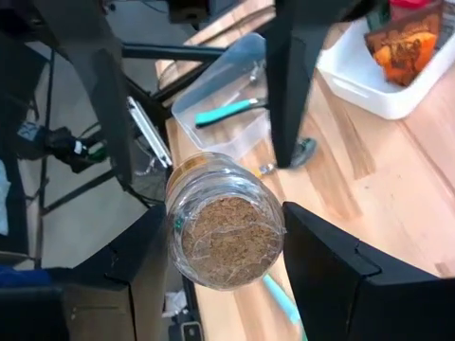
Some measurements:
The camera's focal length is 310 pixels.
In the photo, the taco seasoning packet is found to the right of the gripper.
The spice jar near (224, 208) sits 19 mm from the gripper's fingertips.
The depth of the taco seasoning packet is 365 mm.
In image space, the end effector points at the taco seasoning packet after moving up.
